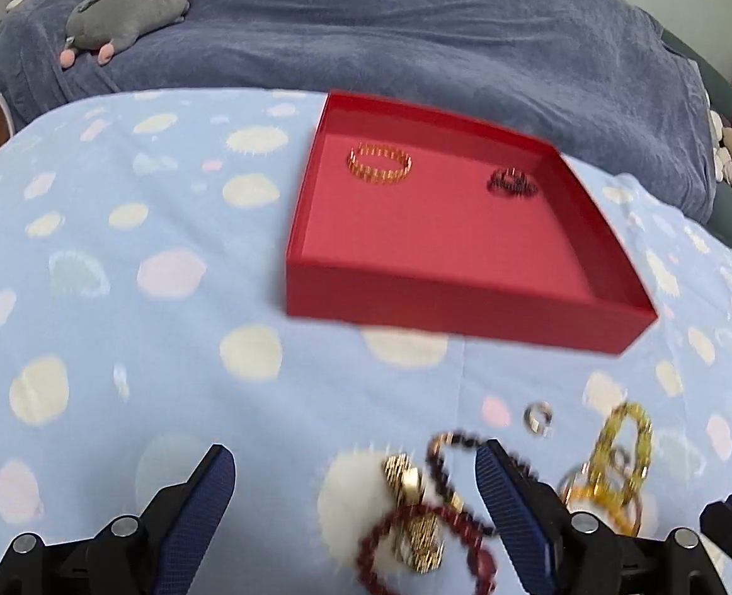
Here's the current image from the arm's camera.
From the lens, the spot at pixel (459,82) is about 79.5 centimetres away.
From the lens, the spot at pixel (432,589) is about 13.4 centimetres away.
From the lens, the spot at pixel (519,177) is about 36.8 centimetres away.
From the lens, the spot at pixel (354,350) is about 21.0 centimetres away.
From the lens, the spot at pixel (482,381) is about 21.2 centimetres away.
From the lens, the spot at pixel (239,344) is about 20.0 centimetres away.
